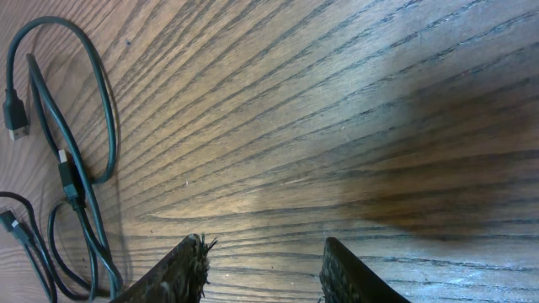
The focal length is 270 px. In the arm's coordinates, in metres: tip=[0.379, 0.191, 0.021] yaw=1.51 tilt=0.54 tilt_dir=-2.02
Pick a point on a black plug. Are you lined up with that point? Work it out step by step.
Black plug: at (15, 119)
Going straight down, the gripper lands at: (300, 215)
Offset right in the image: about -0.265 m
Offset up in the image: about 0.026 m
Image right, in the arm's axes = (cos(yaw), sin(yaw)) = (cos(1.51), sin(1.51)) = (0.061, 0.998)
Image up, in the arm's axes = (-sin(yaw), cos(yaw)) = (-0.998, 0.061)
Move = offset right * image right + offset up * image up = -0.265 * (0.061, 0.998) + 0.026 * (-0.998, 0.061) = (-0.042, -0.263) m
Target = tip + move = (0.379, 0.191) + (-0.042, -0.263) = (0.337, -0.072) m
Length of the move = sqrt((-0.042)^2 + (-0.263)^2) = 0.266 m
Lined up (within 0.02 m)? 0.266 >= 0.02, so no
